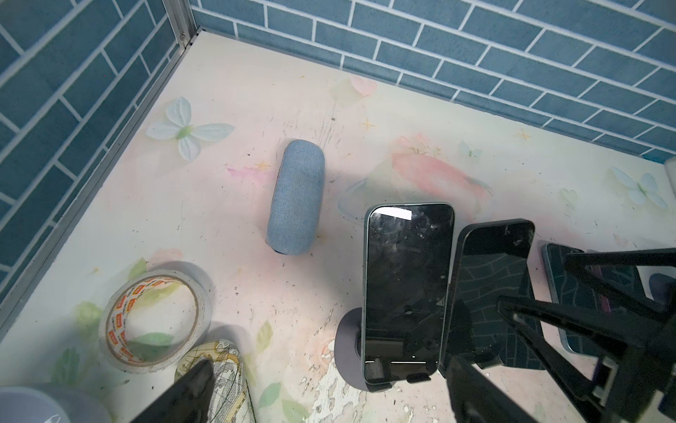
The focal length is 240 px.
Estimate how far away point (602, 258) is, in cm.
17.8
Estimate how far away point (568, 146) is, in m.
0.483
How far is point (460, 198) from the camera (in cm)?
38.8
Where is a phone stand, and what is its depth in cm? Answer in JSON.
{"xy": [348, 333], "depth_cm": 28.0}
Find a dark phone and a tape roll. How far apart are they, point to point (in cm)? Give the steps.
Dark phone: pixel (409, 232), depth ≈ 17.9 cm
Tape roll: pixel (125, 357), depth ≈ 22.4 cm
Gap across the image ≈ 27.6 cm
Depth gap = 22.4 - 17.9 = 4.5 cm
Straight-line distance = √(gap across the image² + depth gap²) = √(27.6² + 4.5²) = 28.0 cm
